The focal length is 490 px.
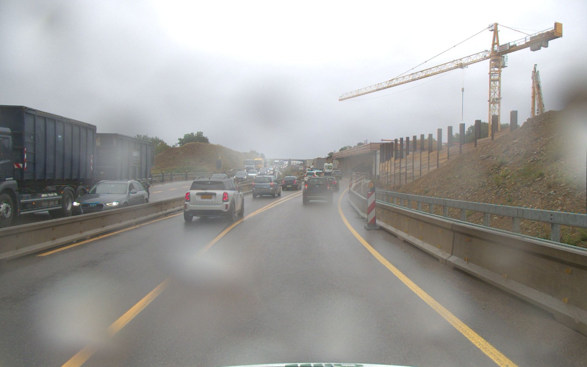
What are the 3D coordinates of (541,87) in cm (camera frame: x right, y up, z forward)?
(3067, 1114, 6235)

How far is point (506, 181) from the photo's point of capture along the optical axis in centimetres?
1968

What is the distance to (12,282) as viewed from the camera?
7460 mm

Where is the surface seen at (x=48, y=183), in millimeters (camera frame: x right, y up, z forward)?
(-10002, -103, 19760)

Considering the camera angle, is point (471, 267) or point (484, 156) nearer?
point (471, 267)

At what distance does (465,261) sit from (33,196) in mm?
14870

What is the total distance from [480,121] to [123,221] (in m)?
31.9

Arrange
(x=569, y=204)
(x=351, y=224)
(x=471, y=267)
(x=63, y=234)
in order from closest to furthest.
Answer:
(x=471, y=267) → (x=63, y=234) → (x=569, y=204) → (x=351, y=224)

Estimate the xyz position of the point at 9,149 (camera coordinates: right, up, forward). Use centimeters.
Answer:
(-985, 100, 1681)

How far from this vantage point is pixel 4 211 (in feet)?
50.2

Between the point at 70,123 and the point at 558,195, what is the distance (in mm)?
18070

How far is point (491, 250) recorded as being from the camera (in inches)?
306

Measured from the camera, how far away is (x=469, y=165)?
89.5ft

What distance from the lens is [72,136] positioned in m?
20.4

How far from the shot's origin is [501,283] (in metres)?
7.12

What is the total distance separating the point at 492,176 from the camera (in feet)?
71.6

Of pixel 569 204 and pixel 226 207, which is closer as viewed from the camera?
pixel 569 204

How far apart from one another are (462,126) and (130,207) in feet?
111

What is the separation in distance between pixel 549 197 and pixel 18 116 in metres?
17.7

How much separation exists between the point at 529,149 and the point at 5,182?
2042cm

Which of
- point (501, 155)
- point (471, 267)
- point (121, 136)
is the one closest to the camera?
point (471, 267)

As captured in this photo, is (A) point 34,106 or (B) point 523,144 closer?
(A) point 34,106

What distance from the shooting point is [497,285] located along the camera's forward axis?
7.53m
